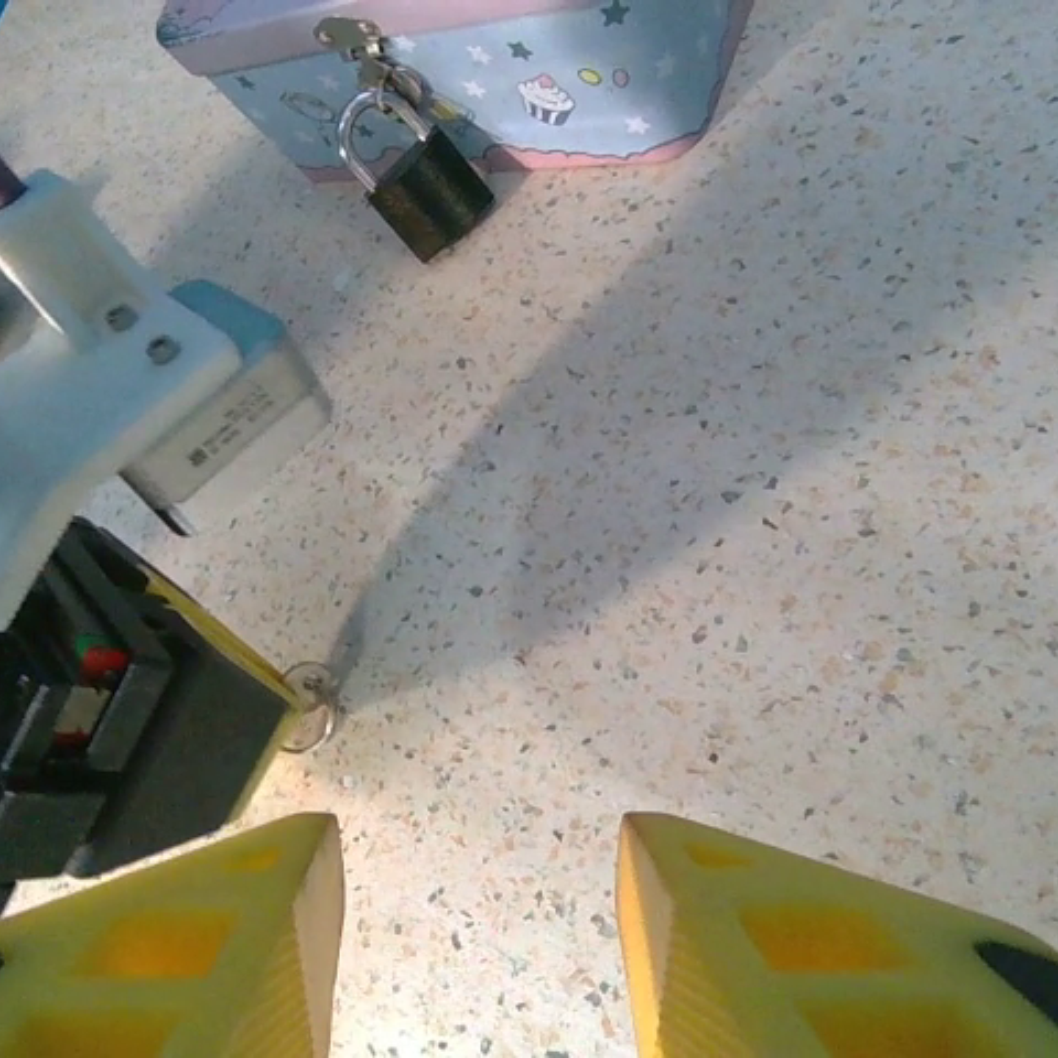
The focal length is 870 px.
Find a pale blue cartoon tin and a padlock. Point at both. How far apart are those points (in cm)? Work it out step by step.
Pale blue cartoon tin: at (543, 82), depth ≈ 23.4 cm
Padlock: at (430, 197), depth ≈ 26.9 cm
Difference in the image plane ≈ 3.7 cm
Depth difference = 26.9 - 23.4 = 3.5 cm
Straight-line distance = sqrt(difference in the image plane^2 + depth difference^2) = sqrt(3.7^2 + 3.5^2) = 5.1 cm
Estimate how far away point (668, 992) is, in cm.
7.2
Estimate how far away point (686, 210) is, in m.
0.239
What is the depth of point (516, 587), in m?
0.227
